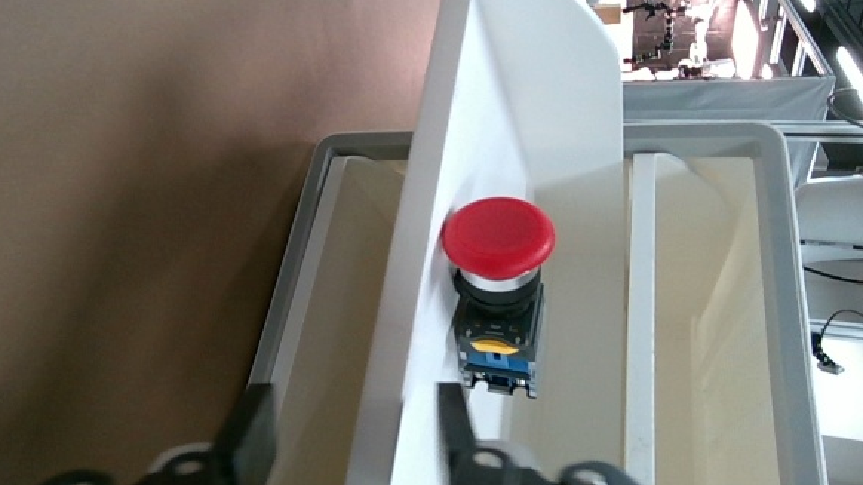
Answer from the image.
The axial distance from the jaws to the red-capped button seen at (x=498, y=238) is 4 centimetres.
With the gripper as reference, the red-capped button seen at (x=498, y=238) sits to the right.
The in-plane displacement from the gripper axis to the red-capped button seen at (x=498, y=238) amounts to 5 centimetres to the right and 4 centimetres up.
